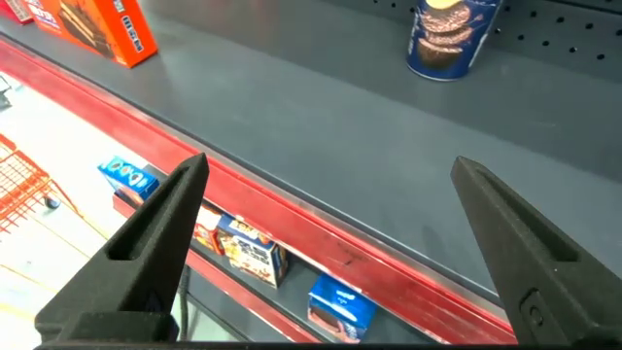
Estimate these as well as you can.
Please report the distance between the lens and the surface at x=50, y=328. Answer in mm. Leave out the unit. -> 62
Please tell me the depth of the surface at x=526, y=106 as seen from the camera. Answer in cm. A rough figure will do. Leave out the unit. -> 33
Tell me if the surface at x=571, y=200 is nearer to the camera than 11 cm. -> No
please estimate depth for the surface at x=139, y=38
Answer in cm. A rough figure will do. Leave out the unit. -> 34
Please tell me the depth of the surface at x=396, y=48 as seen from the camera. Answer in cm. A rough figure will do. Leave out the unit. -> 38
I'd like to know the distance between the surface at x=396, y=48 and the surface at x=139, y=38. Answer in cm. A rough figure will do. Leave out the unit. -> 29
